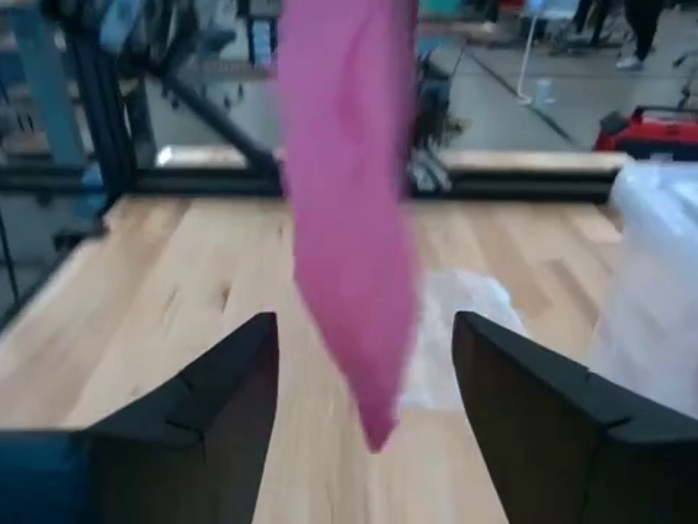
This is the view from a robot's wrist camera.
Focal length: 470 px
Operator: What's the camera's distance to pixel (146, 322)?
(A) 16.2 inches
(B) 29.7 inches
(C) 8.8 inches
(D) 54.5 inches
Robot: (A) 16.2 inches
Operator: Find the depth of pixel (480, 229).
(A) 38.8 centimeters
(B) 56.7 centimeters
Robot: (B) 56.7 centimeters
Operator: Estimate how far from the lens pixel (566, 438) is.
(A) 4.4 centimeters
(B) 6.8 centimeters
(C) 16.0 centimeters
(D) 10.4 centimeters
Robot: (B) 6.8 centimeters
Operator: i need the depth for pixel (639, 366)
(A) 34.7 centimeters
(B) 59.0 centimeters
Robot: (A) 34.7 centimeters
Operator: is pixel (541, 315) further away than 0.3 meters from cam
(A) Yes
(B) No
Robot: (A) Yes
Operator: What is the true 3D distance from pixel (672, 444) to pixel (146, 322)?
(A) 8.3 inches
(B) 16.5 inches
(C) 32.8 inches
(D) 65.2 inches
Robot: (B) 16.5 inches
